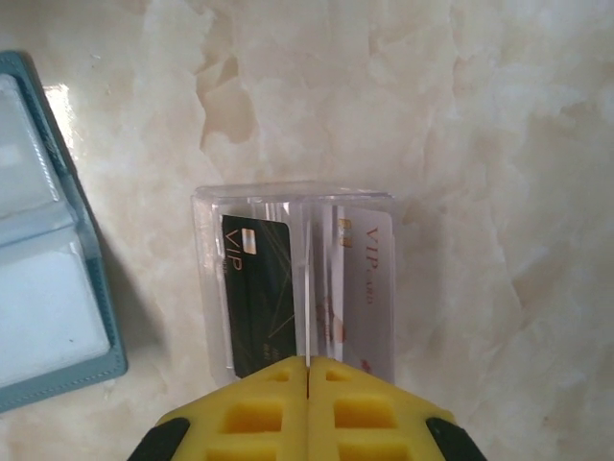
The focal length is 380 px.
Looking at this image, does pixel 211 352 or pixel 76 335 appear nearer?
pixel 76 335

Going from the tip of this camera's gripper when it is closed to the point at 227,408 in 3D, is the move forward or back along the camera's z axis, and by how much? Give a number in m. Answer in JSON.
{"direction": "back", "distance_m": 0.025}

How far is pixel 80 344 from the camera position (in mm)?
177

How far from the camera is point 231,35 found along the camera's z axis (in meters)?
0.176

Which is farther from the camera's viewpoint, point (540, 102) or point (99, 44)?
point (540, 102)

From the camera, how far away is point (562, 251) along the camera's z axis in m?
0.212

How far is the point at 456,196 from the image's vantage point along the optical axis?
20.1 cm

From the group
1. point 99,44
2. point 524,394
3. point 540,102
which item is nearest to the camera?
point 99,44

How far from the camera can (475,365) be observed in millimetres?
222

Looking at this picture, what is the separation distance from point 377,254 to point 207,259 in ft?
0.311

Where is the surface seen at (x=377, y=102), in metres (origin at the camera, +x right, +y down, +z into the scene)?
(0.035, -0.066, 0.188)

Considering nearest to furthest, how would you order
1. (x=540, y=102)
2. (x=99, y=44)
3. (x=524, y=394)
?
(x=99, y=44), (x=540, y=102), (x=524, y=394)

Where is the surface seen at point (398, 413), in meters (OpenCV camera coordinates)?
(0.016, 0.031, 0.065)

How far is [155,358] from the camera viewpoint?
0.203 m

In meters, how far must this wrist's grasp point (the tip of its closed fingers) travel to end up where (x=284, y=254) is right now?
0.065

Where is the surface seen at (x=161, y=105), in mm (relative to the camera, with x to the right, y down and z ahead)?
(-69, -62, 179)

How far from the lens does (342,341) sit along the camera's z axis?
0.164m

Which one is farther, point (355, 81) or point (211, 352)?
point (211, 352)

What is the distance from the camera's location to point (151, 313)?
19.8 cm

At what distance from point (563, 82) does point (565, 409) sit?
195 mm

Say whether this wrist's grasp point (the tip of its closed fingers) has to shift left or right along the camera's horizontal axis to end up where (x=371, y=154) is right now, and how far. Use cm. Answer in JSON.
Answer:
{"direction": "right", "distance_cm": 3.2}

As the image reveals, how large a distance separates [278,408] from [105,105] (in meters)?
0.168

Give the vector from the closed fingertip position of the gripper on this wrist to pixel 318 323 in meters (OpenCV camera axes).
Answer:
(0.005, 0.004, 0.073)

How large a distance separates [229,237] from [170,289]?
0.053m

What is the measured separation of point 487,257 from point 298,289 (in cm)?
11.9

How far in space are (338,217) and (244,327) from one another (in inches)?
2.79

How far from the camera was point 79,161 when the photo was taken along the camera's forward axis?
0.592 feet
